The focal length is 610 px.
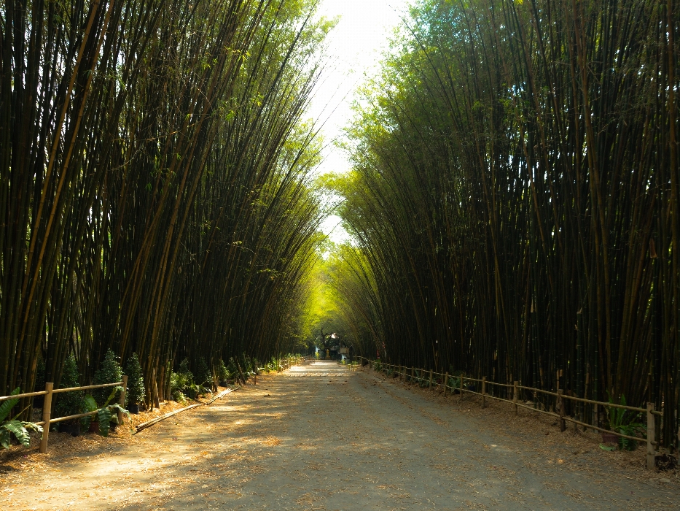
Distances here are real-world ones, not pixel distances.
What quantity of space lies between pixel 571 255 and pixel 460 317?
11.8 ft

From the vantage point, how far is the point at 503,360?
6824 mm

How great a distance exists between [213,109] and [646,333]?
388cm

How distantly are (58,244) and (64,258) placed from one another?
2.69 feet

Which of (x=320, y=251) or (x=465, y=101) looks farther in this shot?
(x=320, y=251)

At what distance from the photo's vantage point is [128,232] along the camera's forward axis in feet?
17.5

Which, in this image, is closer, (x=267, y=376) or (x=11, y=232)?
(x=11, y=232)

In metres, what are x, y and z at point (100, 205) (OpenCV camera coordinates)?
(-1.92, -0.40, 4.87)

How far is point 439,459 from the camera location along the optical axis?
12.7 feet

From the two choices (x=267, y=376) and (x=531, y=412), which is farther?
(x=267, y=376)

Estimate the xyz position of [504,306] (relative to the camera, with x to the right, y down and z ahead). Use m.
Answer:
(1.74, 0.54, 6.45)

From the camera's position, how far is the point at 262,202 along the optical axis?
9.18 m

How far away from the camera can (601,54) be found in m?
4.41

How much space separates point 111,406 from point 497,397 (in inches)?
166

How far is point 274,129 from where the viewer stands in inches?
314

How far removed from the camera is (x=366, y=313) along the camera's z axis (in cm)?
2136

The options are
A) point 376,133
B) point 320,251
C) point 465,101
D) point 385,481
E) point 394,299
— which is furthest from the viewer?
point 320,251

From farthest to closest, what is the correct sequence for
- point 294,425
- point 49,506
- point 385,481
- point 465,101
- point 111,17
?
point 465,101 > point 294,425 > point 111,17 > point 385,481 > point 49,506

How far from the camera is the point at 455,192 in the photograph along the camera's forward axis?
785 cm

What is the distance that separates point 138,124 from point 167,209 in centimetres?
87

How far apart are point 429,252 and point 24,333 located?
6313mm

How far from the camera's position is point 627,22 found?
4110mm

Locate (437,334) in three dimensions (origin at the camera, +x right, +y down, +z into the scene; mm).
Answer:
(1579, 1279, 9843)
